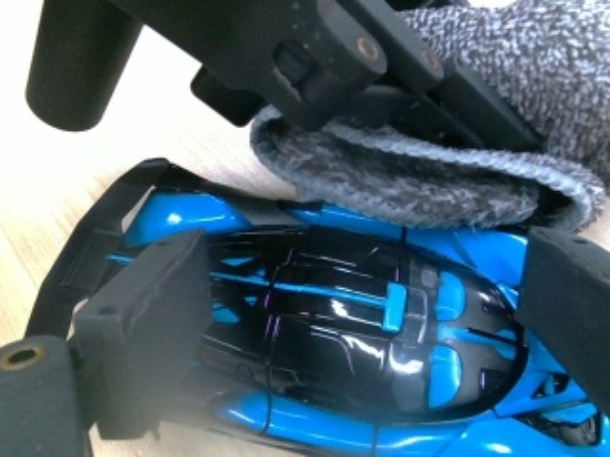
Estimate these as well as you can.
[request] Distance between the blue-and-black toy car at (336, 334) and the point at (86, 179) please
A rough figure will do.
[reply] ~5 inches
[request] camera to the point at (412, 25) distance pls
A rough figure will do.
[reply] ~4 inches
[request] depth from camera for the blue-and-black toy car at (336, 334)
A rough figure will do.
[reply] ~4 inches
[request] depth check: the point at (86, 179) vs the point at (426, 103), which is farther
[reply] The point at (86, 179)
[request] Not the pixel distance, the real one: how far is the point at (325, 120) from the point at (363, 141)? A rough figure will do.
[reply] ~1 inch
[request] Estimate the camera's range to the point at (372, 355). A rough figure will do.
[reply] ~4 inches
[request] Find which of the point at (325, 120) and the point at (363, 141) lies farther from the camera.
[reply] The point at (363, 141)
